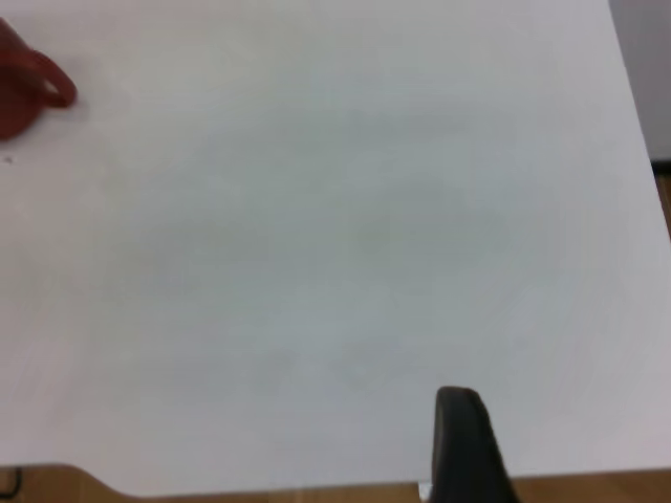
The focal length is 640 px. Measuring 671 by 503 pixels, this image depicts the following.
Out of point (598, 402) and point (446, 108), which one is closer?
point (598, 402)

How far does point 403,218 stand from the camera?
38.6cm

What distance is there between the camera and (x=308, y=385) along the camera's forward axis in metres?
0.352

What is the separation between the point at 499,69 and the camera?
0.420 metres

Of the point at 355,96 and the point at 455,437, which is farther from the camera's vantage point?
the point at 355,96

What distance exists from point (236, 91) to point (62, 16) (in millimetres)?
134

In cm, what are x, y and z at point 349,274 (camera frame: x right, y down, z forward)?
(1.2, 1.0, 37.4)

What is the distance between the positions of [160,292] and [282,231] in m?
0.080

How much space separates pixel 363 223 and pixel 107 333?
161 millimetres

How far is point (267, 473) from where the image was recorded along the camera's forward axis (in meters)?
0.337

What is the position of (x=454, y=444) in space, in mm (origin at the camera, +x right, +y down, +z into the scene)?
(20, 30, 101)

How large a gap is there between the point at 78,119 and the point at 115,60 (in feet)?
0.164

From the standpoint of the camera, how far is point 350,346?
1.178 ft

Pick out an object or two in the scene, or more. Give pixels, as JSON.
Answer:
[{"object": "cup", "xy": [30, 89]}]

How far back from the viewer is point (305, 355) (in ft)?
1.173

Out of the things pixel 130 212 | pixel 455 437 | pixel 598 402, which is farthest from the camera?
pixel 130 212

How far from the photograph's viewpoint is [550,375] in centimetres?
35.1

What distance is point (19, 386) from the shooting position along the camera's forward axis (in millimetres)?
354
